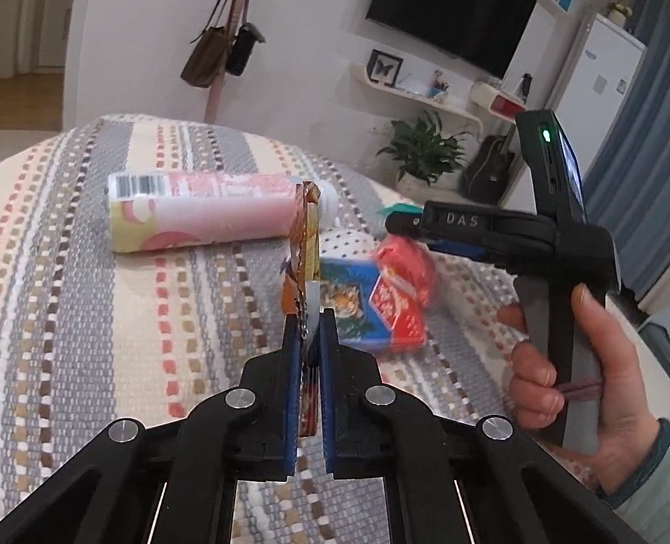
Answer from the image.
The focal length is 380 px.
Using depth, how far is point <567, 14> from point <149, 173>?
roughly 298.5 cm
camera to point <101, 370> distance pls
roughly 16.5 cm
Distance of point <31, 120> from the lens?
roughly 148.8 cm
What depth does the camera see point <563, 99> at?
roughly 201.7 cm
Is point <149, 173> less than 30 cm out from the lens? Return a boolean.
true
